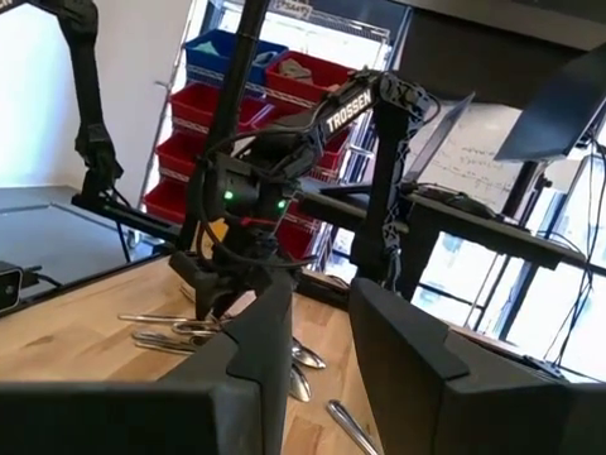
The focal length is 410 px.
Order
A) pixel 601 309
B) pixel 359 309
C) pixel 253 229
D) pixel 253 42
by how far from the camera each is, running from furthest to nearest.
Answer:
pixel 601 309
pixel 253 42
pixel 253 229
pixel 359 309

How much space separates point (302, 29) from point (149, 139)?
1346 millimetres

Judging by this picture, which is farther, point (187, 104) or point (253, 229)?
point (187, 104)

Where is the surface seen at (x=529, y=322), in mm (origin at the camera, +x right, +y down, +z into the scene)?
(1846, 778, 3407)

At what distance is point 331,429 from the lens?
1.355ft

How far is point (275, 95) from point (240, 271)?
2108mm

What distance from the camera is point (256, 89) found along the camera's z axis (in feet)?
7.970

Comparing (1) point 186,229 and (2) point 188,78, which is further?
(2) point 188,78

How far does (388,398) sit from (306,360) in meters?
0.468

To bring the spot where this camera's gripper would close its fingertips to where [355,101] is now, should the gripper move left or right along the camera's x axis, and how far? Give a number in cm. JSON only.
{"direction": "right", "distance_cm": 6.3}

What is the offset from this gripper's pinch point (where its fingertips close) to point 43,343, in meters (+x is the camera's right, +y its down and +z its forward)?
(-0.260, 0.094, 0.278)

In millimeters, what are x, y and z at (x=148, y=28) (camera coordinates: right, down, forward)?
(-1004, -1290, 2612)

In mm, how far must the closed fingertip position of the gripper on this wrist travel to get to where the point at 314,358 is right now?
459

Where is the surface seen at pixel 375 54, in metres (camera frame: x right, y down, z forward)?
(0.514, -1.228, 2.945)

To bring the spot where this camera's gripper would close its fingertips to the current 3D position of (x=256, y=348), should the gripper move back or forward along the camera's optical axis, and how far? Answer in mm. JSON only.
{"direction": "back", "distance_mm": 43}

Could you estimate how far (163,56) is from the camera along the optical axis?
102.42 inches

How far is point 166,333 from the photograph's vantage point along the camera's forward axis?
0.482m

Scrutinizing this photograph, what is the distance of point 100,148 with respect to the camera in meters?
0.823

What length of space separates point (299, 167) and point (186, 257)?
0.546 ft

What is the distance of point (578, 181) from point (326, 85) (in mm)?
2275

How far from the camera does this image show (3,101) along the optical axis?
8.525ft

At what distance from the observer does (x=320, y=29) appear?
9.660ft

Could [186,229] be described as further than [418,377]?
Yes

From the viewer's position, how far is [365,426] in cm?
43.6

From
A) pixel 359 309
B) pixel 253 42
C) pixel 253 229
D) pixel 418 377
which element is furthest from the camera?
pixel 253 42

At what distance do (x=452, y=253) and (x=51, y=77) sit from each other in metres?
3.354

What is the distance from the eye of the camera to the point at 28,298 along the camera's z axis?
43.8 centimetres
